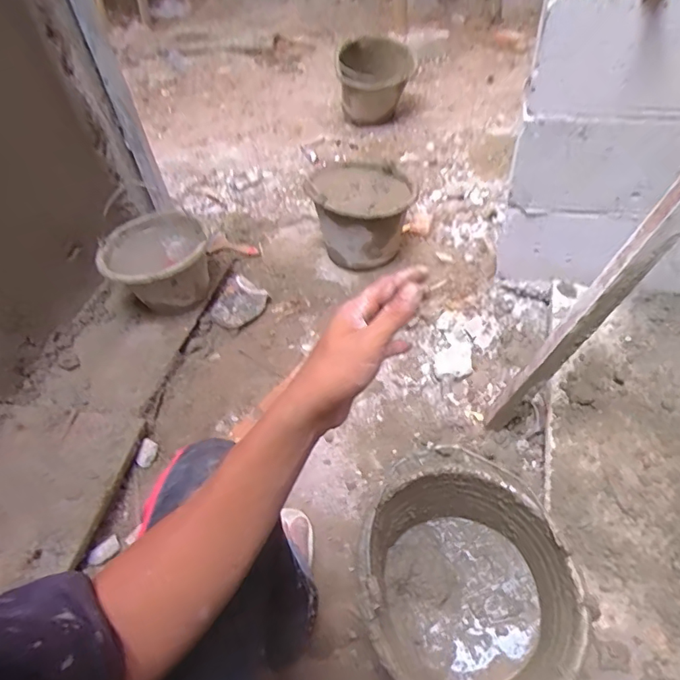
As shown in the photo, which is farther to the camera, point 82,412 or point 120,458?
point 82,412

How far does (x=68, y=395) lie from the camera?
1112 mm

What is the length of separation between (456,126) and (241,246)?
0.87 m

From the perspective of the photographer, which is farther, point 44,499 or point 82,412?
point 82,412

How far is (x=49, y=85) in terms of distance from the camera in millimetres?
1065

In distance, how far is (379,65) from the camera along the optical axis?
5.337 feet

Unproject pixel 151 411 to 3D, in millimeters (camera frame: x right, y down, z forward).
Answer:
(-396, 150, 1044)

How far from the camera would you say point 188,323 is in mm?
1205

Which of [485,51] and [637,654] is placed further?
[485,51]

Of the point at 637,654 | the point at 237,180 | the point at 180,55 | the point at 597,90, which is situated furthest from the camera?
the point at 180,55

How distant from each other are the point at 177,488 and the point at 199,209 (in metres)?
1.28

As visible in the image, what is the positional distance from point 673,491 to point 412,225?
2.922 feet

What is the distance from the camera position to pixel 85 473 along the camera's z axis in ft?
3.01

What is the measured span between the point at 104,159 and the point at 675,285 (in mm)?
1343

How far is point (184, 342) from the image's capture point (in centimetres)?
117.3

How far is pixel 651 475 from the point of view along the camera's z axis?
839 mm

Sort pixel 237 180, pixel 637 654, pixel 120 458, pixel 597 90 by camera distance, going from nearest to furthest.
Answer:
pixel 637 654 → pixel 597 90 → pixel 120 458 → pixel 237 180

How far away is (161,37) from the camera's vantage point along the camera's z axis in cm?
239.1

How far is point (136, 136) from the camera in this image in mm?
1231

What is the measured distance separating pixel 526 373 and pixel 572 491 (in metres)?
0.21

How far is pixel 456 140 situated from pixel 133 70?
1.60 metres

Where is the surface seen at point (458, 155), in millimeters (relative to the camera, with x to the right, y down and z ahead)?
(383, -597, 1612)

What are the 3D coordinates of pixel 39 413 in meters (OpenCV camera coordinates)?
(-0.645, 0.157, 1.066)
